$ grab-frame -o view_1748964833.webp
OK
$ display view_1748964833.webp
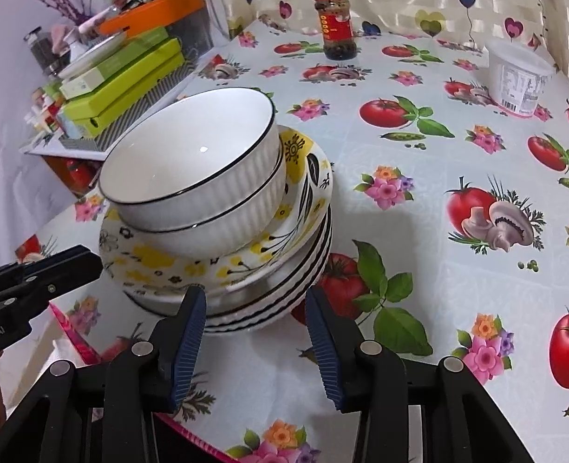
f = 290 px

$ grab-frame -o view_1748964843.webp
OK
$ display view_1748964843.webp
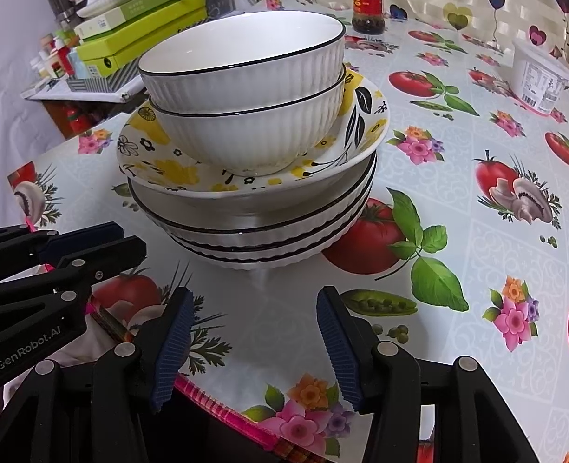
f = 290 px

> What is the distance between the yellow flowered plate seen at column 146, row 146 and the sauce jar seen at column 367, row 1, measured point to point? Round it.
48 cm
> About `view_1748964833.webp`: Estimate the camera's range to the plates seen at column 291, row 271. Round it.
17 cm
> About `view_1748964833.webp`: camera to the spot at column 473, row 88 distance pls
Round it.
35 cm
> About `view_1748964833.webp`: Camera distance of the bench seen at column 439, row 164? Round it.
27 cm
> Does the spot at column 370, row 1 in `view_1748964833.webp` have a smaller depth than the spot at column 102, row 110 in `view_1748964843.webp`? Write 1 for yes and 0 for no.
1
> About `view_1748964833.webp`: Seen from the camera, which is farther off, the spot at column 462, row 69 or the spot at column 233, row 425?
The spot at column 462, row 69
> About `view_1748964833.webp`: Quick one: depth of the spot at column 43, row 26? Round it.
56 cm
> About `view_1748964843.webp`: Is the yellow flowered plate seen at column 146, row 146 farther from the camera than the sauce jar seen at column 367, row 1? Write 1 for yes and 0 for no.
0
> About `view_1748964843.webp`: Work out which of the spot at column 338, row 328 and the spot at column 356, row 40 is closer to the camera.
The spot at column 338, row 328
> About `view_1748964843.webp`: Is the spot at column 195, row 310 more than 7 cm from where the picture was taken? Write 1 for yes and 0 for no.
1
